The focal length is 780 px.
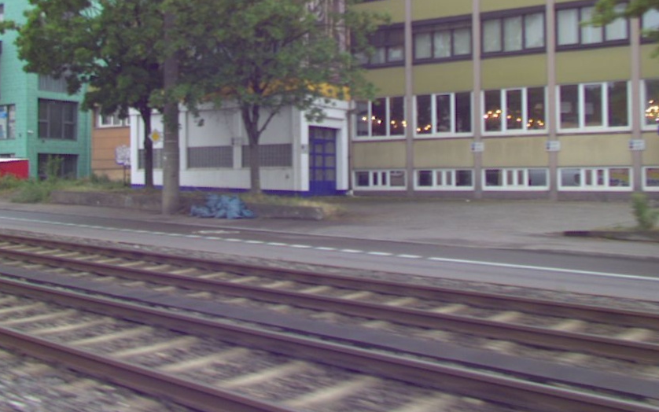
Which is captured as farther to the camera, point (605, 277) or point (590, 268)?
point (590, 268)

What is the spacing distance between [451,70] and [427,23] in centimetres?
236

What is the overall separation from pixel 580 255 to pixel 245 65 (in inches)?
518

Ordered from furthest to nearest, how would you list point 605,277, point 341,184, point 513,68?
point 341,184, point 513,68, point 605,277

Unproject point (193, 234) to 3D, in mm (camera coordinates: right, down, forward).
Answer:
(-3632, 732, 20701)

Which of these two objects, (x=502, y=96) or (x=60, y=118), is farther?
(x=60, y=118)

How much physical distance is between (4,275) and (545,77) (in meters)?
26.6

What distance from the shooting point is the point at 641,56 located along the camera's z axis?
102 ft

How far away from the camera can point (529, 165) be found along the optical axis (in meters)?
33.4

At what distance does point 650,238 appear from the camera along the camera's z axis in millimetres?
18052

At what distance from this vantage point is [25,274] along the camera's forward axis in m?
10.7

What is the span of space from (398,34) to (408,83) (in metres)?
2.27

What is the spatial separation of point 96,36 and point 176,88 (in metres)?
6.06

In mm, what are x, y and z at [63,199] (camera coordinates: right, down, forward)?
(-11526, -278, 33129)

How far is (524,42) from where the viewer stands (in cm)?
3336

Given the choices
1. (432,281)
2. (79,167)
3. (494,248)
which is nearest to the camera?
(432,281)

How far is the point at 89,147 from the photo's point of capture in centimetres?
4920

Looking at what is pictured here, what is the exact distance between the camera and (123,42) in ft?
90.1

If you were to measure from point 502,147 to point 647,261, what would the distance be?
740 inches

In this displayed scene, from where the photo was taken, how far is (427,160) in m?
35.5

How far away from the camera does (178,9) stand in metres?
23.7

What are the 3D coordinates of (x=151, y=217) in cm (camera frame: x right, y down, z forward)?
(-626, 39, 2712)

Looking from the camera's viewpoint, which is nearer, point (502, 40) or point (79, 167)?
point (502, 40)
